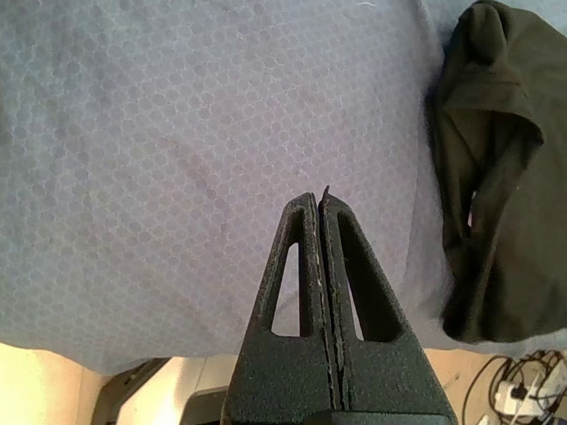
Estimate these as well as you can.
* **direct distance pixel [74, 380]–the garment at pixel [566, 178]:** 0.779 m.
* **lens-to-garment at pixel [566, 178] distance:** 0.351 m.
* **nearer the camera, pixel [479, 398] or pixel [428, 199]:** Pixel [428, 199].
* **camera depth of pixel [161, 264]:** 0.250 m.
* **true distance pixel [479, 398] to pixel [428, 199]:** 1.086 m.
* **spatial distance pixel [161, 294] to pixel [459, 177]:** 0.215 m.
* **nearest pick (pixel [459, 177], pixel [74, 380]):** Pixel [459, 177].
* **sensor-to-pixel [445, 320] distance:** 0.335 m.
